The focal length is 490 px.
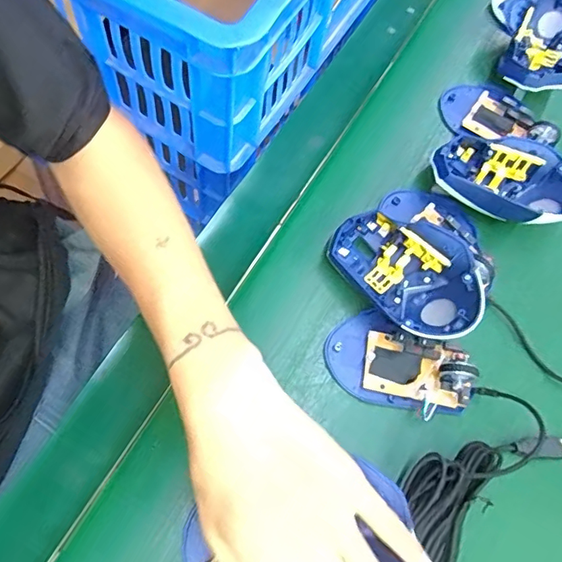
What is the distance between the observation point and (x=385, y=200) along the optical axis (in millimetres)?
439

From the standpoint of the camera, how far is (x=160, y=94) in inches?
15.64

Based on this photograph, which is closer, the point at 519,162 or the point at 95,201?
the point at 95,201

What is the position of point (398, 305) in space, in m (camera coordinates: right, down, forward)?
(0.090, 0.018, 0.389)

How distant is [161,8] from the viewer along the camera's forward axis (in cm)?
31.1

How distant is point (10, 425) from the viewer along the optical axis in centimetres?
38.6

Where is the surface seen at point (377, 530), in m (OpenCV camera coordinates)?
(0.051, 0.135, 0.275)

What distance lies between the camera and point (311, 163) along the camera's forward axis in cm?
44.5

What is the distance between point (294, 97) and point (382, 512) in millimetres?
388

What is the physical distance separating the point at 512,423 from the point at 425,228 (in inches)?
6.04

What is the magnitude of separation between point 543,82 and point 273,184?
0.265 metres

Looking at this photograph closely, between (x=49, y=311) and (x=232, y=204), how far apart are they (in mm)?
180

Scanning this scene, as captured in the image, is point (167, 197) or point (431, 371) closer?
point (167, 197)

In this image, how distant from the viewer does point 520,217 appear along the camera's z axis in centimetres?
40.7

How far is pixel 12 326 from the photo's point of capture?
0.376m

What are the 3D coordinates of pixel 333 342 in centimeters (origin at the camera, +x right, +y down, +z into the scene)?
(3.8, 4.6, 38.1)

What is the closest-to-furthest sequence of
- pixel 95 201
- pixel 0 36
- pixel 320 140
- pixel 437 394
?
pixel 0 36, pixel 95 201, pixel 437 394, pixel 320 140

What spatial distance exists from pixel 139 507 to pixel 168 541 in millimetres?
29

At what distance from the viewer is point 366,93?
0.482m

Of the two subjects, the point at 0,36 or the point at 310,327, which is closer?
the point at 0,36

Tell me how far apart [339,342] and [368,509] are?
5.22 inches

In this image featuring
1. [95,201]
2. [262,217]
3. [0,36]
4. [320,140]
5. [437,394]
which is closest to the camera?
[0,36]

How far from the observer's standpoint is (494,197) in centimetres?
40.4
